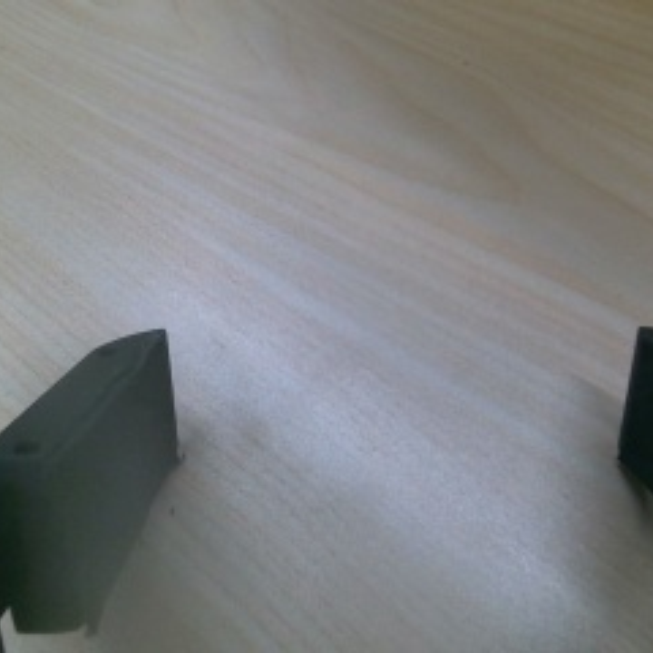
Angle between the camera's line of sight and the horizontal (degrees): 61
